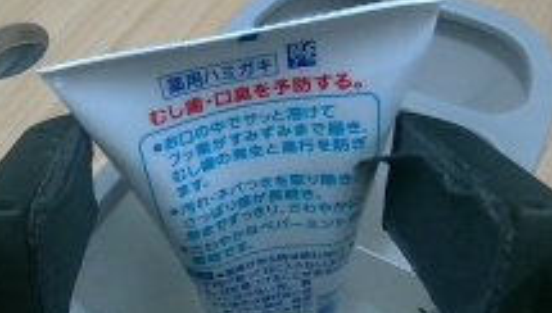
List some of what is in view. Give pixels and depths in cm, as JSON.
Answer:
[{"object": "toothpaste tube", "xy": [265, 201], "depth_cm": 9.5}]

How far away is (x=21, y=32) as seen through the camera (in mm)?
326

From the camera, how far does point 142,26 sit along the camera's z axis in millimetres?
320

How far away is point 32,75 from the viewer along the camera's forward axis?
0.301 metres

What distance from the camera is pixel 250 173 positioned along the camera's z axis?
0.092 m

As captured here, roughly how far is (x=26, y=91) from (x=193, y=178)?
0.242 metres

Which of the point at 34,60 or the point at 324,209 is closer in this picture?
the point at 324,209

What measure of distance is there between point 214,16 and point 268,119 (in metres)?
0.249

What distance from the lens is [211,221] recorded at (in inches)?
3.76

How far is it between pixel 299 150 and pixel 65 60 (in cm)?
25.5

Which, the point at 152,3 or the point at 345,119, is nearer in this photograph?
the point at 345,119

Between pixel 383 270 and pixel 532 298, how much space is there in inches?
4.60

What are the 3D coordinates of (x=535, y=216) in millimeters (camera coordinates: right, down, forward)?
(32, 8, 74)

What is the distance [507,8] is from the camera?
316 mm

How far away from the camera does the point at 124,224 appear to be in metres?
0.132

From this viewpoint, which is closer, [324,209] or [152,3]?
[324,209]

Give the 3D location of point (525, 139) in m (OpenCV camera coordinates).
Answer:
(0.050, -0.003, 0.122)

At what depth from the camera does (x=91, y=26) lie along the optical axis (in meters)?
0.323
